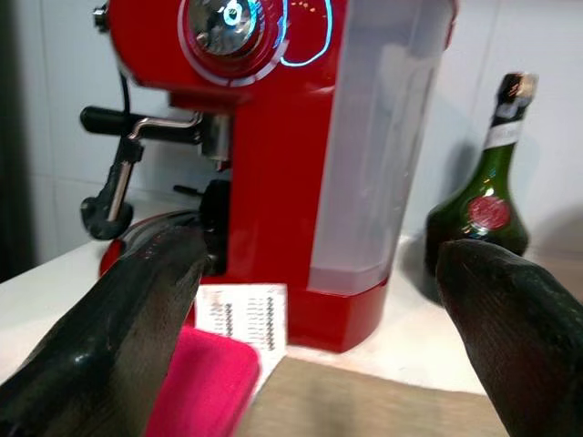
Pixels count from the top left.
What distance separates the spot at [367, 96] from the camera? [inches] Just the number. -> 9.5
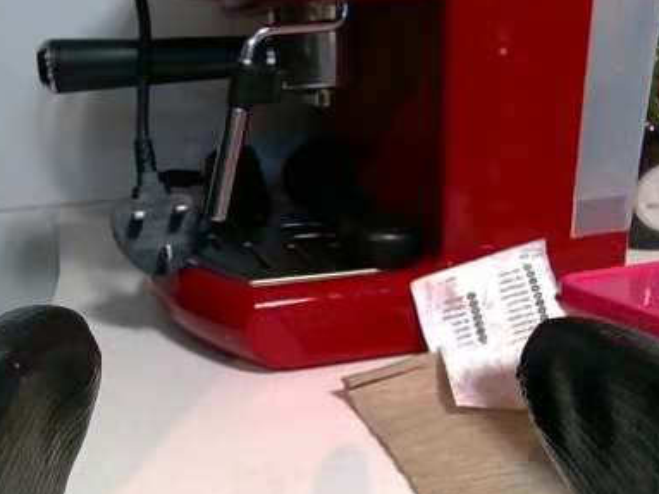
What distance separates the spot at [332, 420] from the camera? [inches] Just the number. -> 11.8
